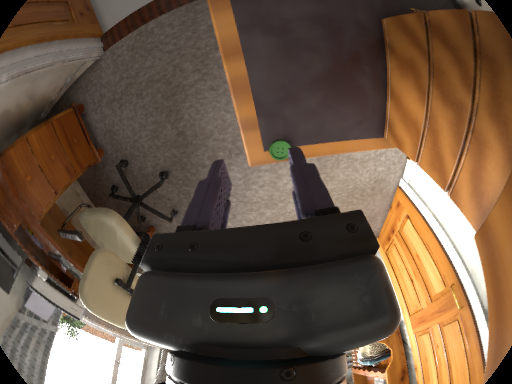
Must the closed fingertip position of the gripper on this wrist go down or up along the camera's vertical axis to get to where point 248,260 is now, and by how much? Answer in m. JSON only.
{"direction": "down", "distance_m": 0.044}

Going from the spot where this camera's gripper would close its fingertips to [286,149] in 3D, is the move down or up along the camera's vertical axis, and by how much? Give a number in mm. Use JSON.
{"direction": "up", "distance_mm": 30}

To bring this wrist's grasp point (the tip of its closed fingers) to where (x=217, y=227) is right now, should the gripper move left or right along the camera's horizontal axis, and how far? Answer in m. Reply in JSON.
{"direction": "left", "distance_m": 0.026}

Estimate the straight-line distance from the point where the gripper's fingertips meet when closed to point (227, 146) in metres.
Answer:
0.802

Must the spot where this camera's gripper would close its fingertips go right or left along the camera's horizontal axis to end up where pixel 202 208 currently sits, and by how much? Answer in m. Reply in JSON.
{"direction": "left", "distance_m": 0.033}

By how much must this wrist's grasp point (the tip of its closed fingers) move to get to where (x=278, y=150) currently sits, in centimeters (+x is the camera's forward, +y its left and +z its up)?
(5.9, -2.5, 2.9)

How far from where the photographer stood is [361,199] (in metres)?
1.128

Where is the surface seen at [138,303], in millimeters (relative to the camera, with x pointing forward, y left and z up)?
(46, 42, -40)

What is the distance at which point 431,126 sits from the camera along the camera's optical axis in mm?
102

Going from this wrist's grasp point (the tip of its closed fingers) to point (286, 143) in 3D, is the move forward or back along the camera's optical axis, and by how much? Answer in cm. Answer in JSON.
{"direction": "forward", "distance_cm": 5.1}

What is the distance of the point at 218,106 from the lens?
30.60 inches

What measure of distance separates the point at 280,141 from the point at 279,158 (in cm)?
2.3

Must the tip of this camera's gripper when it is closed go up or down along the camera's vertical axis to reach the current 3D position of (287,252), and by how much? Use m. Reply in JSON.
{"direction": "down", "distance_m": 0.041}

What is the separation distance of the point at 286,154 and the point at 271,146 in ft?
0.073

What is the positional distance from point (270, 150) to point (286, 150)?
0.020 m

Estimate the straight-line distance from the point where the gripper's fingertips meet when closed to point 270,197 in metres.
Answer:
0.973

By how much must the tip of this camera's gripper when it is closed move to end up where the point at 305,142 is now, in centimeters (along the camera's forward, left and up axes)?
(5.5, -5.8, 3.9)

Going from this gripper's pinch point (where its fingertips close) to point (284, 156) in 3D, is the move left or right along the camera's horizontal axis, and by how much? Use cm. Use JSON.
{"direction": "right", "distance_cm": 3.3}

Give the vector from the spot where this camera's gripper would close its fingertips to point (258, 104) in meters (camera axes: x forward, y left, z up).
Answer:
(0.028, -0.001, 0.074)

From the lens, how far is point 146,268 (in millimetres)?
61
